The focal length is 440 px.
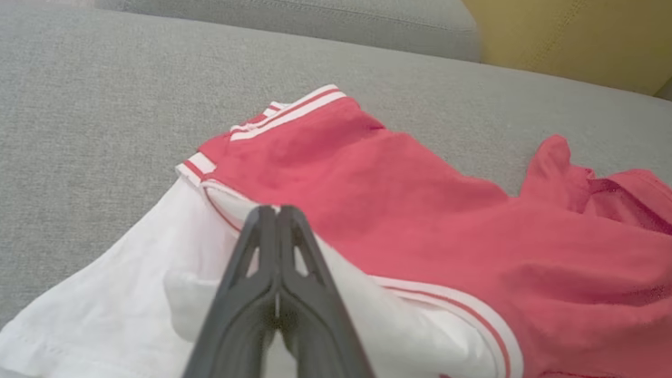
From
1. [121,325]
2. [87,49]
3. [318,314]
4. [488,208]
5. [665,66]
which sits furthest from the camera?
[665,66]

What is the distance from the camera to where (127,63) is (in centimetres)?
29.5

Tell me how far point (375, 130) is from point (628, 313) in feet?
0.497

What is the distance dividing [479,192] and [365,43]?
0.415 meters

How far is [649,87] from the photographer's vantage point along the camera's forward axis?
799mm

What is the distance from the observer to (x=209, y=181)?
21.7 centimetres

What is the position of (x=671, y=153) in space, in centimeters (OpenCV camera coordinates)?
(31.9, -3.4, 46.1)

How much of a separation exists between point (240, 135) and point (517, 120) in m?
0.263

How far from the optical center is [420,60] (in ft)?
1.489

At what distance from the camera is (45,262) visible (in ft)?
0.584

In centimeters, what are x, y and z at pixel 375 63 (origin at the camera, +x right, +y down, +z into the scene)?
(3.6, -11.6, 41.3)

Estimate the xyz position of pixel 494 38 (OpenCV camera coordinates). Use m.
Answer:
(0.256, -0.246, 0.757)

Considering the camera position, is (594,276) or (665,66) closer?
(594,276)

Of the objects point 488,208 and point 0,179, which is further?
point 488,208

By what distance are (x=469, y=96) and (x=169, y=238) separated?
1.003ft

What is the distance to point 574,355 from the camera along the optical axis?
20.8cm

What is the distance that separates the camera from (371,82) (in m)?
0.377

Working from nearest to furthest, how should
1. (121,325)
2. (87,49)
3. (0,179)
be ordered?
(121,325), (0,179), (87,49)

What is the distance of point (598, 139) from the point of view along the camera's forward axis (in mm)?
425

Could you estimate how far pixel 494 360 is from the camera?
164 mm

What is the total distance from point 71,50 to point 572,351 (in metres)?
0.343

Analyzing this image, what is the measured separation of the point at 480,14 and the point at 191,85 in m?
0.635

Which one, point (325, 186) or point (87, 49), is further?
point (87, 49)
